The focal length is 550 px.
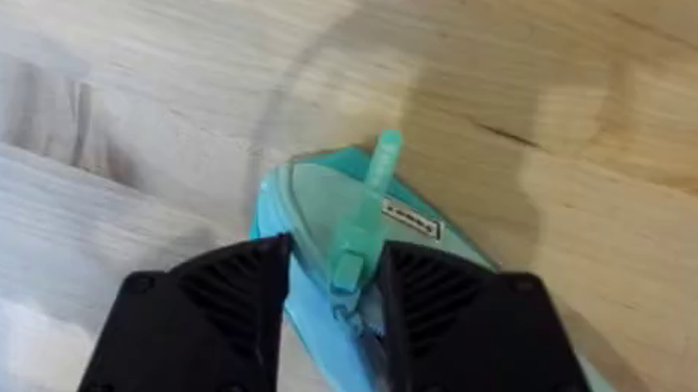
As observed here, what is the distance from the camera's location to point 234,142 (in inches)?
11.13

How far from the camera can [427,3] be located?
10.29 inches

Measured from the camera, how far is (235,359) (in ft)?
0.386

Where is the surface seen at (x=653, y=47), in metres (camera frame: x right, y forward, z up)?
(0.138, 0.257, 0.068)

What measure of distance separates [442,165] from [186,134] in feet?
0.434

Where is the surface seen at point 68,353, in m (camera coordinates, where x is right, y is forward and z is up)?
(-0.165, 0.317, -0.093)

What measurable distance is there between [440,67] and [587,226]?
10.6cm

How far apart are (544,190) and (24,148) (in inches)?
10.79

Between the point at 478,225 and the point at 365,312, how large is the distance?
106 millimetres

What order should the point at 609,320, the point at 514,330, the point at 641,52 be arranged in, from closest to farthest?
the point at 514,330 < the point at 641,52 < the point at 609,320

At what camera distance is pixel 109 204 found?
0.971 ft

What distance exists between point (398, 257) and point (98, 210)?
0.661 ft

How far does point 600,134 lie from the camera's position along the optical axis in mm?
266

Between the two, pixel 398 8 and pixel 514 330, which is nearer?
pixel 514 330

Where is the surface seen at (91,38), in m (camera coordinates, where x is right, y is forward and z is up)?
(-0.133, 0.279, 0.081)

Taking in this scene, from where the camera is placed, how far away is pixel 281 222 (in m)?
0.214

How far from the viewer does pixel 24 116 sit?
291mm

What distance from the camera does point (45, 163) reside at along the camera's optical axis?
0.967 ft

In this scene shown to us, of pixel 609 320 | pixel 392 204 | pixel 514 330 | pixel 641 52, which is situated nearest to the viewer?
pixel 514 330

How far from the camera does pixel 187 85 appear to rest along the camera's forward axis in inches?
11.00

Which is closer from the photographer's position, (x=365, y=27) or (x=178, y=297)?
(x=178, y=297)

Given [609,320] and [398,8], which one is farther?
[609,320]

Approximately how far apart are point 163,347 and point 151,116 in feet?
0.625
